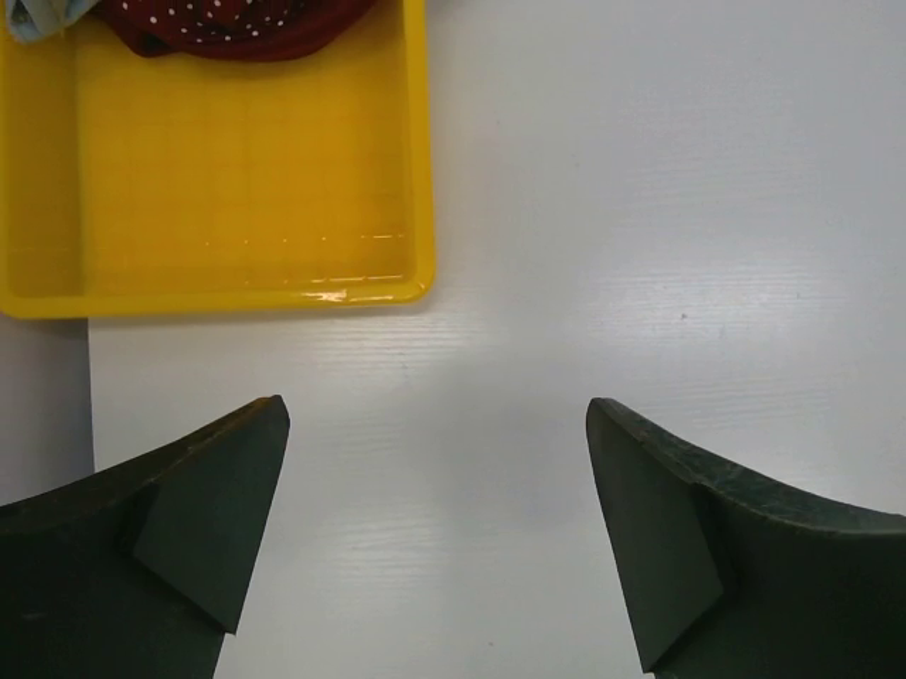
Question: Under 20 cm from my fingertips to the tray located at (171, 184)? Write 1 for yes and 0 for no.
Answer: 0

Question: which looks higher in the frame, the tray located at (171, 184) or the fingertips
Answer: the tray located at (171, 184)

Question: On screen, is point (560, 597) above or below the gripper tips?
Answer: below

